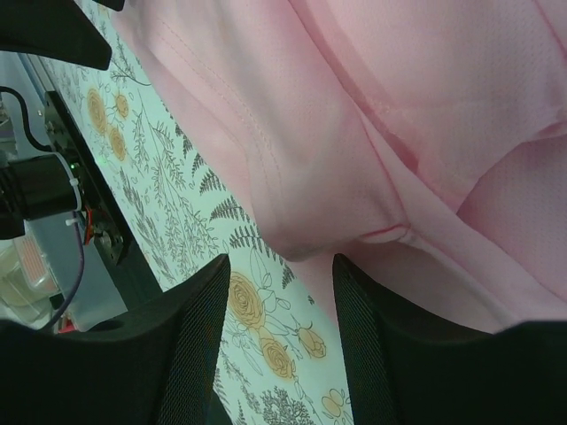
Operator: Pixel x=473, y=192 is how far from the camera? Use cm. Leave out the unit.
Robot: 10.7
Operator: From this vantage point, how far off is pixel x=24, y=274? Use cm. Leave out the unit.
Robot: 186.1
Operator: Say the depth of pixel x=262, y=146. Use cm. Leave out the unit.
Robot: 13.3
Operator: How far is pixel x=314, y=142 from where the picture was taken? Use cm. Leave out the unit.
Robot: 11.2
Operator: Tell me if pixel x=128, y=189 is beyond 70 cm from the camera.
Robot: no
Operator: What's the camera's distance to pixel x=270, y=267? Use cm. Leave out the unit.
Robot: 19.2
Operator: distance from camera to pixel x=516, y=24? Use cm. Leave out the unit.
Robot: 8.8
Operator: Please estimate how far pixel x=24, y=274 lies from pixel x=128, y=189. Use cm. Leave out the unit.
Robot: 203.8
